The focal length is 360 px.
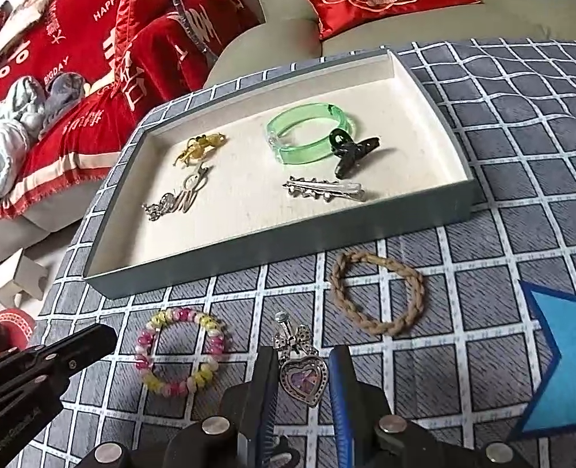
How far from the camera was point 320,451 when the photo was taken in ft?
0.493

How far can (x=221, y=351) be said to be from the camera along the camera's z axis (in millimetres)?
206

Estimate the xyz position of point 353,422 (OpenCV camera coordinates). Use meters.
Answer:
(0.015, 0.042, 0.071)

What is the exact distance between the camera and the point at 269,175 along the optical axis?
289mm

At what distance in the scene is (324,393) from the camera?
6.67 inches

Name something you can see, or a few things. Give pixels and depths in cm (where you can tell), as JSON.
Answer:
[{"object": "green bangle", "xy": [308, 133]}, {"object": "braided brown ring", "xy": [377, 294]}, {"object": "silver heart hair clip", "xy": [302, 366], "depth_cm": 18.3}, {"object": "shallow grey tray", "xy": [288, 239], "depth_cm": 21.5}, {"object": "pink-yellow bead bracelet", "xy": [184, 352]}]

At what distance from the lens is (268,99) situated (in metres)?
0.359

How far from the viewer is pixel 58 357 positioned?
15.6 cm

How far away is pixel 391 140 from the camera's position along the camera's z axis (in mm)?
271

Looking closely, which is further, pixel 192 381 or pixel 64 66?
pixel 64 66

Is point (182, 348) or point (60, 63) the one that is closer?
point (182, 348)

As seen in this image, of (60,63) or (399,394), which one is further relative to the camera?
(60,63)

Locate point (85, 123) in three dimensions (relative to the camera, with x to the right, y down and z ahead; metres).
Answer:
(-0.657, -0.374, 0.981)

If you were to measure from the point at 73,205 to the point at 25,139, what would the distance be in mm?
360

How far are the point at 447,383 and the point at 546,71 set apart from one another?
0.343 m

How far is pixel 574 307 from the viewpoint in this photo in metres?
0.144

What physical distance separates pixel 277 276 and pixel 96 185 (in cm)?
110.0

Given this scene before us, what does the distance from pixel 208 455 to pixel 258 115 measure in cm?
34.9
